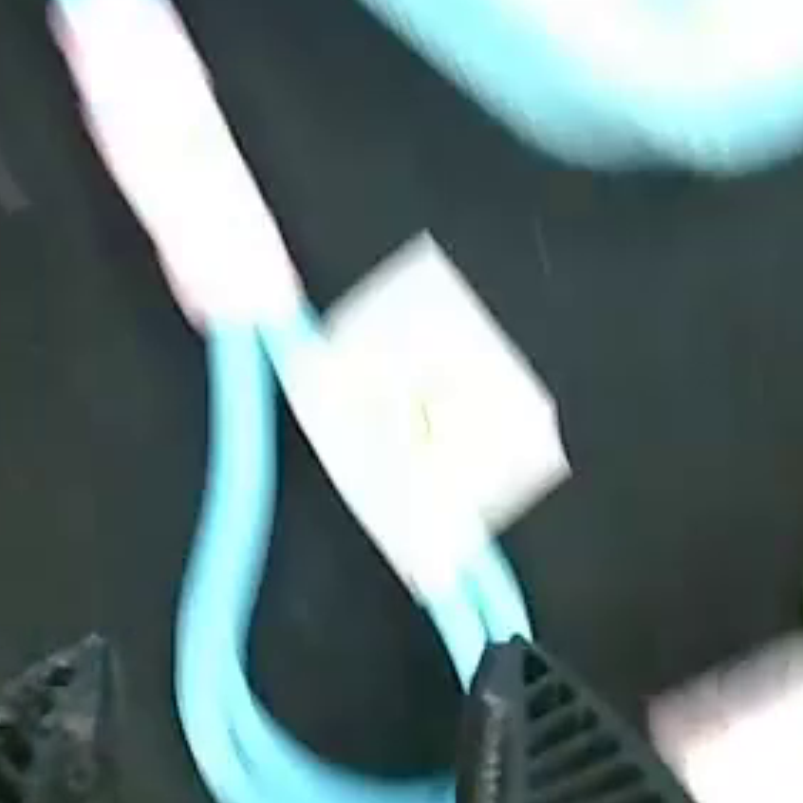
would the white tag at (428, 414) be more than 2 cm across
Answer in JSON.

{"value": true}

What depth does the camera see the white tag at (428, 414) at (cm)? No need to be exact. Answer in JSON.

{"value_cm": 18}

